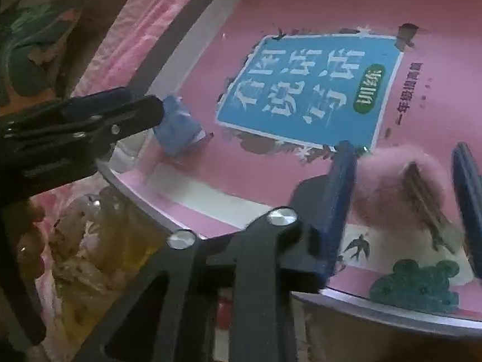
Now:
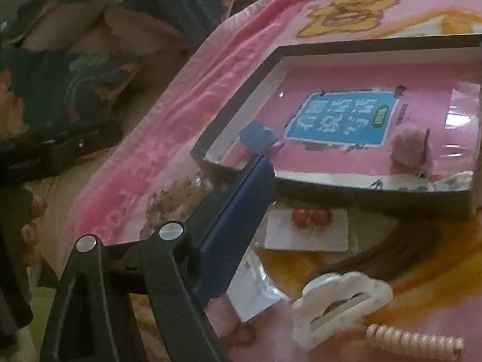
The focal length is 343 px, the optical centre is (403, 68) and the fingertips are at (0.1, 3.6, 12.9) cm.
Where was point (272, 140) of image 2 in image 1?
[193, 131]
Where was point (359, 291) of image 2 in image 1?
out of view
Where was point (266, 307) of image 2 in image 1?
out of view
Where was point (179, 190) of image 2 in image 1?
[72, 224]
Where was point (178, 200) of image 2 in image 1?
[73, 242]
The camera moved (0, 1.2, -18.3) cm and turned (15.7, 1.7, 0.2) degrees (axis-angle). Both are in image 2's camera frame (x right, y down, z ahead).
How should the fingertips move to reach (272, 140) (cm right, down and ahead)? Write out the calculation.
In image 1: (193, 131)
Lens distortion: too large to triangulate
Estimated depth ≈ 34.9 cm
Right of the camera ≈ -14.3 cm
Down from the camera ≈ 7.9 cm
From the fingertips = (right, down, depth) - fingertips = (-14.3, 7.9, 34.9) - (0.1, 3.6, 12.9) = (-14.4, 4.3, 22.0) cm
Between the fingers? no
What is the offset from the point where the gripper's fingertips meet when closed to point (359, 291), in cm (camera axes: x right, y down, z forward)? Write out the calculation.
In image 1: out of view, so can't triangulate
Estimated depth ≈ 19.3 cm
Right of the camera ≈ -2.9 cm
Down from the camera ≈ 15.0 cm
From the fingertips = (right, down, depth) - fingertips = (-2.9, 15.0, 19.3) - (0.1, 3.6, 12.9) = (-3.0, 11.4, 6.4) cm
Between the fingers? no
